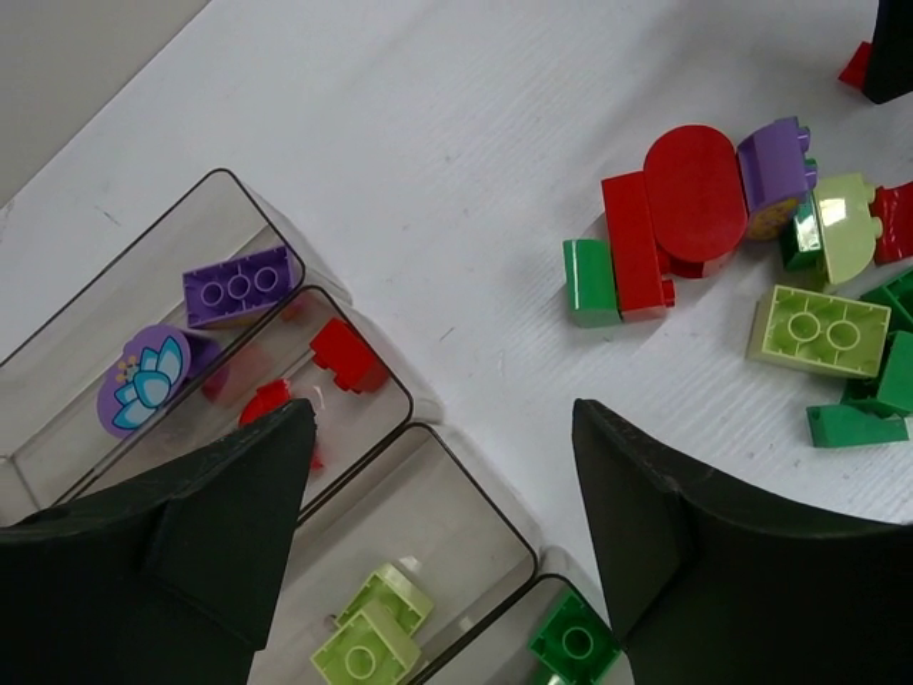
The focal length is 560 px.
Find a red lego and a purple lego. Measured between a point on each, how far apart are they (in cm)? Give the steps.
Red lego: pixel (340, 350), depth: about 26.7 cm
Purple lego: pixel (778, 174), depth: about 22.0 cm
Gap in the image plane: about 19.7 cm
Depth gap = 26.7 - 22.0 = 4.7 cm
Straight-line distance = sqrt(gap in the image plane^2 + depth gap^2) = sqrt(19.7^2 + 4.7^2) = 20.3 cm
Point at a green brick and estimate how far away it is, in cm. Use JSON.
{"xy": [588, 270], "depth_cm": 24.2}
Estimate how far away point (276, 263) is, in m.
0.297
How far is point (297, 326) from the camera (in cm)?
30.5
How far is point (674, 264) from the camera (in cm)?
25.5
